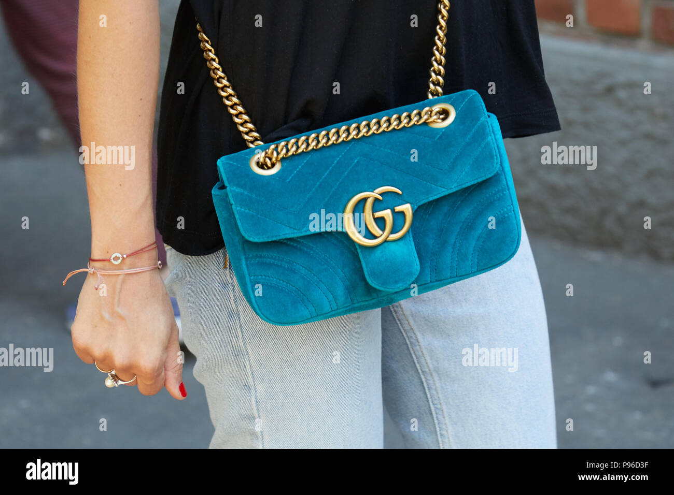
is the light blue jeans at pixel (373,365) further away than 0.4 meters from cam Yes
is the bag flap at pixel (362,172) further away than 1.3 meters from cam No
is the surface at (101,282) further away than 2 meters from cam No
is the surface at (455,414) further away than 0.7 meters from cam Yes
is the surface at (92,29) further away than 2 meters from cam No
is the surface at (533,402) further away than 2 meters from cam No
